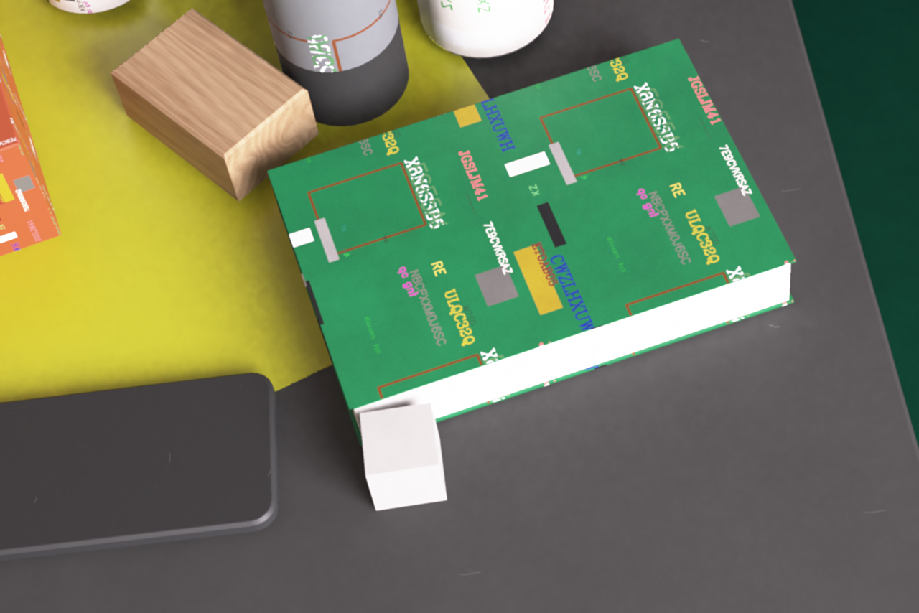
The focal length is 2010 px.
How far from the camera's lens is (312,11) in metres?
0.898

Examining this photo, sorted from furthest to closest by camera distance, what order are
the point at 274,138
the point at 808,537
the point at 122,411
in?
the point at 274,138 → the point at 122,411 → the point at 808,537

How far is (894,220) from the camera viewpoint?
1.781 m

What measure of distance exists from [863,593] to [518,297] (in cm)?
19.0

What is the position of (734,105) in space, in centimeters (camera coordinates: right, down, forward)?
(13.0, -9.5, 94.7)

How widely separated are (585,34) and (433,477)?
26.5 centimetres

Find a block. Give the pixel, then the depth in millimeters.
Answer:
[215, 103], 936 millimeters

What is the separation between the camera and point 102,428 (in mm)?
874

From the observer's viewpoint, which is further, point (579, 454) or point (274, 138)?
point (274, 138)

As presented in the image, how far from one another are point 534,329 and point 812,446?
0.126 metres

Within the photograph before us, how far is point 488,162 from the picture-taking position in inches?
35.55

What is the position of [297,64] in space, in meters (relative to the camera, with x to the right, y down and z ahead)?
(-0.075, -0.113, 0.936)

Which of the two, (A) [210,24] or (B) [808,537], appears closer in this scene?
(B) [808,537]

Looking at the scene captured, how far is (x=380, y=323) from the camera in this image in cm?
86.0

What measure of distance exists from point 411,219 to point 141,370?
0.454ft

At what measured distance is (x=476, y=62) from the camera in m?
0.980

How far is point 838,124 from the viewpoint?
1.848 metres

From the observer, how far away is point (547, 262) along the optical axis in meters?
0.869
